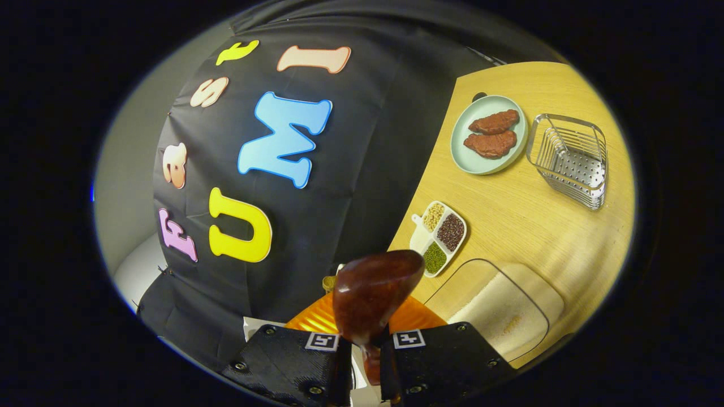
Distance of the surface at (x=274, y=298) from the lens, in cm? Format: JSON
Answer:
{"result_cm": 68}
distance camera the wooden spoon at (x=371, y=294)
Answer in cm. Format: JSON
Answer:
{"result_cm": 6}
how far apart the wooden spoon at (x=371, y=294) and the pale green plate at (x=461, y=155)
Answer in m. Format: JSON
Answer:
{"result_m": 0.39}
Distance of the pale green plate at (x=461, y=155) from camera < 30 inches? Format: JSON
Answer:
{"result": true}
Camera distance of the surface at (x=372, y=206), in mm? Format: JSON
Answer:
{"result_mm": 629}
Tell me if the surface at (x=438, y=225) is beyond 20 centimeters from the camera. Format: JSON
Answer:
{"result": true}
